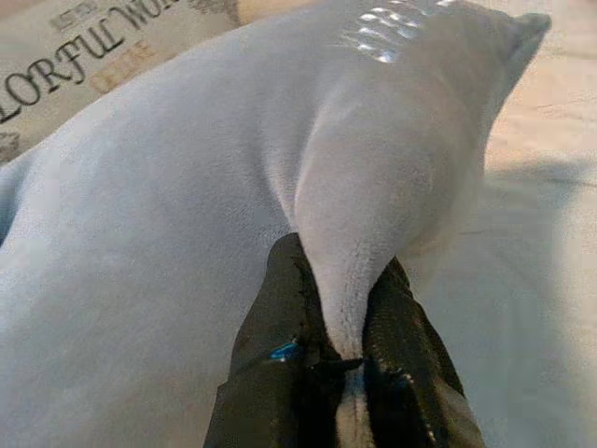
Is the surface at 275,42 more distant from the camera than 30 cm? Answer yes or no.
No.

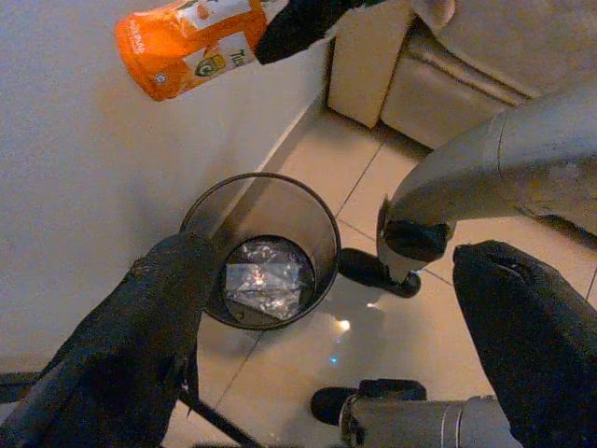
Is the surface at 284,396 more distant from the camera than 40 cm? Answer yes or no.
Yes.

